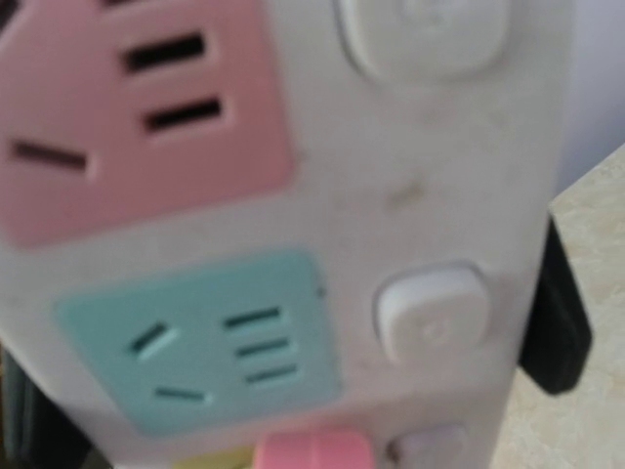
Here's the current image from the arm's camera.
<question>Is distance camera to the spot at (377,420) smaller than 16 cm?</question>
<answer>yes</answer>
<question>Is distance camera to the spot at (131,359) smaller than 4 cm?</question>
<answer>no</answer>
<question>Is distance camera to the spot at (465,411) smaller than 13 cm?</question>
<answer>yes</answer>
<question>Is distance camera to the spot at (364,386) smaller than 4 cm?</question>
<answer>no</answer>
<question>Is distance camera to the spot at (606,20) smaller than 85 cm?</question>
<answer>yes</answer>
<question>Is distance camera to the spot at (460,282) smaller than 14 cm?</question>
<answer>yes</answer>
